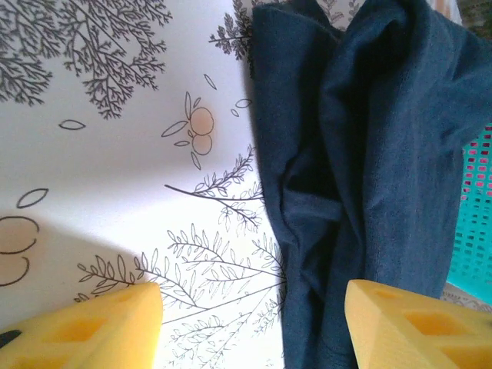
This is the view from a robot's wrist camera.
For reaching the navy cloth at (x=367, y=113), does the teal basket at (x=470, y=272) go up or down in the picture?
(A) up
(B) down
(A) up
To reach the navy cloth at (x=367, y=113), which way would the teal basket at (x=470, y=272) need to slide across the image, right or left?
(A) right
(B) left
(B) left
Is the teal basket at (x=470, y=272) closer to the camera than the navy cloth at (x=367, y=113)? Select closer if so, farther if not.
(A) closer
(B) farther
(B) farther
